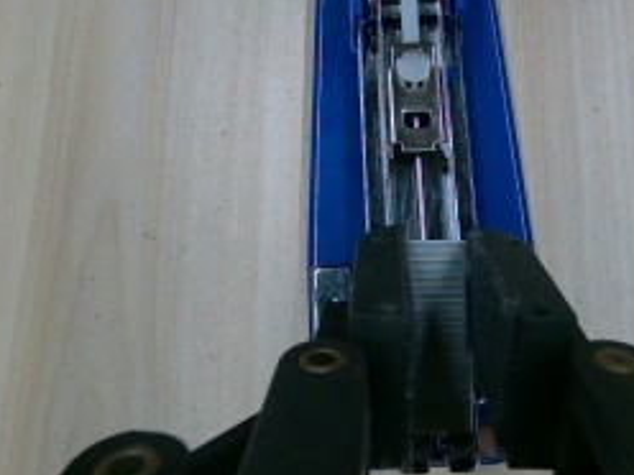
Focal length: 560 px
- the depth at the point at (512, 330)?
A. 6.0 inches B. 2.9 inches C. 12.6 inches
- B.
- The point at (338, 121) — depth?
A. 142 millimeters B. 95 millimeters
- A.
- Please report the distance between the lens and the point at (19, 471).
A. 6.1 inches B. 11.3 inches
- A.
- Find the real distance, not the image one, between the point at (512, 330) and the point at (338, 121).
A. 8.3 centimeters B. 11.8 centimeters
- A.
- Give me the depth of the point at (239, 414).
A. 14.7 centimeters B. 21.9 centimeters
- A.
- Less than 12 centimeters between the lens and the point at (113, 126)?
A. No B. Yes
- A.
